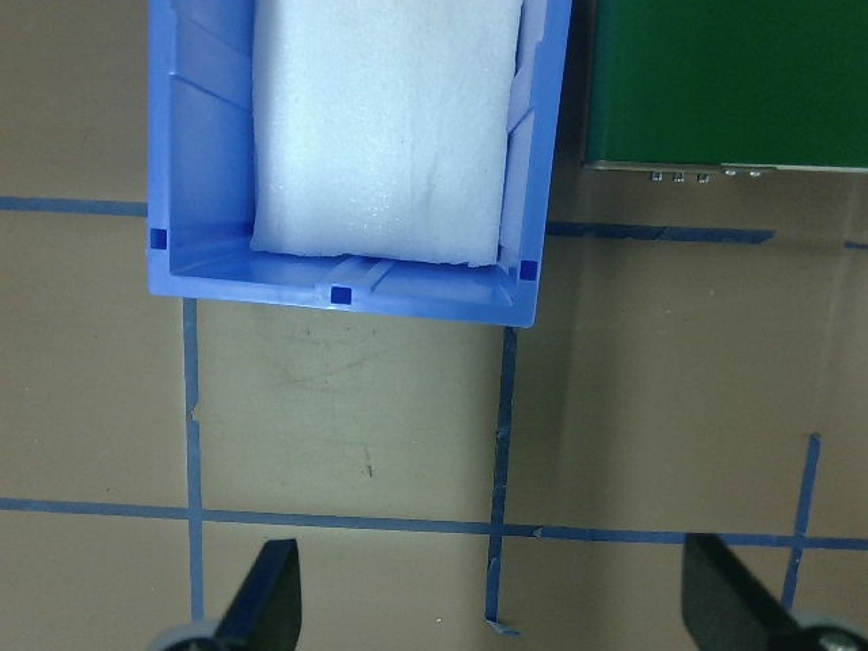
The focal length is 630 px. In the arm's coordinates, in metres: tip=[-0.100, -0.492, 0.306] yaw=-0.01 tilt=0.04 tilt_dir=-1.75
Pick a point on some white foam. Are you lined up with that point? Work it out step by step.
White foam: at (381, 95)
Going straight down, the gripper lands at: (460, 343)
Error right in the picture ≈ -0.049 m
Error up in the picture ≈ 0.169 m
Picture right, in the arm's axes = (cos(yaw), sin(yaw)) = (cos(-0.01), sin(-0.01)) = (1.000, -0.010)
Picture up, in the arm's axes = (-sin(yaw), cos(yaw)) = (0.010, 1.000)
Move = error right * picture right + error up * picture up = -0.049 * (1.000, -0.010) + 0.169 * (0.010, 1.000) = (-0.047, 0.169) m
Goal = tip + move = (-0.100, -0.492) + (-0.047, 0.169) = (-0.147, -0.323) m
Length of the move = sqrt((-0.047)^2 + 0.169^2) = 0.175 m
Lined up (within 0.02 m)? 0.175 >= 0.02, so no
